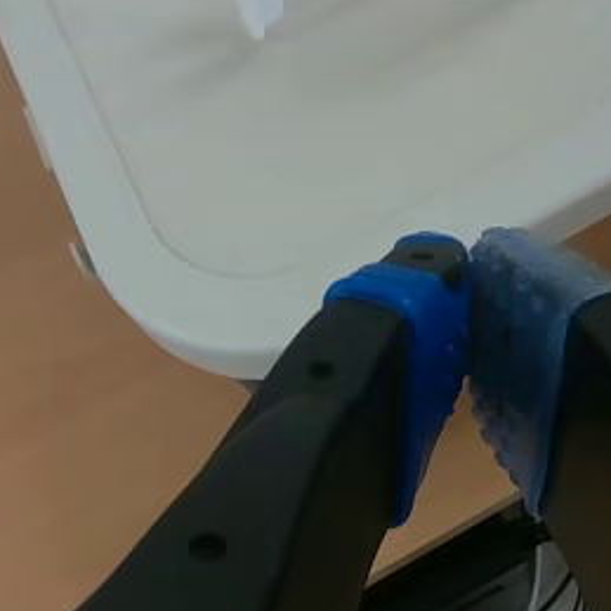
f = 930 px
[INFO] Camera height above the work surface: 0.246 m
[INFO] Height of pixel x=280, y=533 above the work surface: 0.174 m
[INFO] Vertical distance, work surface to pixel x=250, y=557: 0.176 m
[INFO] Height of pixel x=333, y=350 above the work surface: 0.154 m
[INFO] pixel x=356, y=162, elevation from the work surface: 0.000 m
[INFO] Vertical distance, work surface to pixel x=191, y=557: 0.176 m
